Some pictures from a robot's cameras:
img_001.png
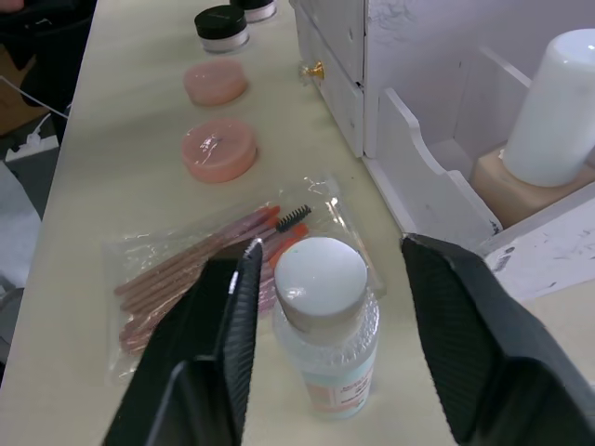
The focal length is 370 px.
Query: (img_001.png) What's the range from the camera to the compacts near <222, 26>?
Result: 34.6 cm.
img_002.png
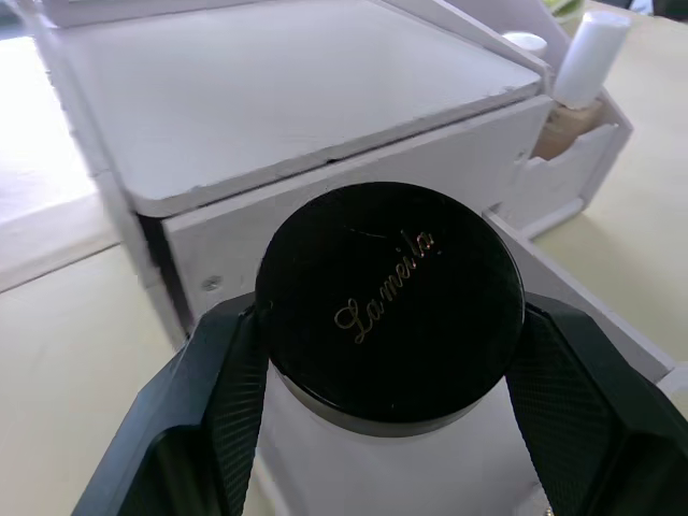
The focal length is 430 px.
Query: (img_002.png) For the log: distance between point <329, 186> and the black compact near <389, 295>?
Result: 5.2 cm.
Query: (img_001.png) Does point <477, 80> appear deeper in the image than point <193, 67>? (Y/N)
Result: N.
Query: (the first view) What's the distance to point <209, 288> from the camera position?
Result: 7.1 cm.
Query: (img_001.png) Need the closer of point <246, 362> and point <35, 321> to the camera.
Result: Point <246, 362>.
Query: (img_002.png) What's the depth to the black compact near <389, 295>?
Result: 8.0 cm.
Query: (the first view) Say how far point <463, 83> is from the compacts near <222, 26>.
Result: 24.6 cm.
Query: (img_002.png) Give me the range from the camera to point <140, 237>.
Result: 10.6 cm.
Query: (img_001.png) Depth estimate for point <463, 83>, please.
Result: 19.8 cm.
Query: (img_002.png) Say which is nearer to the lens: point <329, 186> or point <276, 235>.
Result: Point <276, 235>.
